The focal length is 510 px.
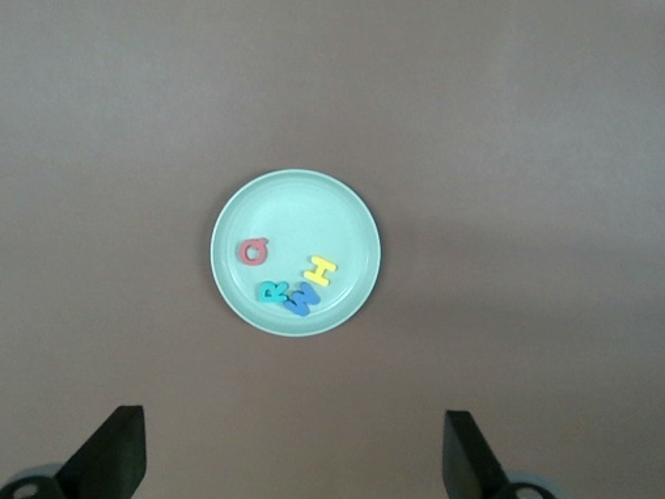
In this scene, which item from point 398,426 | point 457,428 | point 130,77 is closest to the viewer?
point 457,428

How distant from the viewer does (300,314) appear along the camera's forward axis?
62.5 cm

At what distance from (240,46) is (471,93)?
0.912 ft

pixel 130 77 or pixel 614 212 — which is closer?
pixel 130 77

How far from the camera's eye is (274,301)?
0.621 meters

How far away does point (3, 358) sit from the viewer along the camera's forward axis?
61.5 centimetres

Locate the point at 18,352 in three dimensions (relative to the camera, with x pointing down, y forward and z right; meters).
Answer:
(0.127, 0.616, -0.385)

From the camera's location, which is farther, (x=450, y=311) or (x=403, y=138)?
(x=450, y=311)

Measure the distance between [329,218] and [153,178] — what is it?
0.212 meters

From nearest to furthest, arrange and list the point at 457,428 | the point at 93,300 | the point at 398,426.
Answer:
the point at 457,428 < the point at 93,300 < the point at 398,426

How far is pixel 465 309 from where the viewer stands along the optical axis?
0.655m

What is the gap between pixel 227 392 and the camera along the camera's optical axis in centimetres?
64.8

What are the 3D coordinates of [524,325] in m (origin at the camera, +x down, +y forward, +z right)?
(0.099, 0.665, 0.251)

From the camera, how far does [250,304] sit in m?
0.620

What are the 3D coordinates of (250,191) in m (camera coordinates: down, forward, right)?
(-0.067, 0.589, -0.095)

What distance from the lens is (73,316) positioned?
0.614 m

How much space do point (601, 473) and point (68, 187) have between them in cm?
80.0

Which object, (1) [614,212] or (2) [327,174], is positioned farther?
(1) [614,212]

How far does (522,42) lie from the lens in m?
0.600

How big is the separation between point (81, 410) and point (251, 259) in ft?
0.957

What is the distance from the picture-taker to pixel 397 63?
1.944 feet

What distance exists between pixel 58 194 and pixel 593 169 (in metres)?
0.652

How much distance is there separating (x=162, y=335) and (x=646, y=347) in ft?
2.093
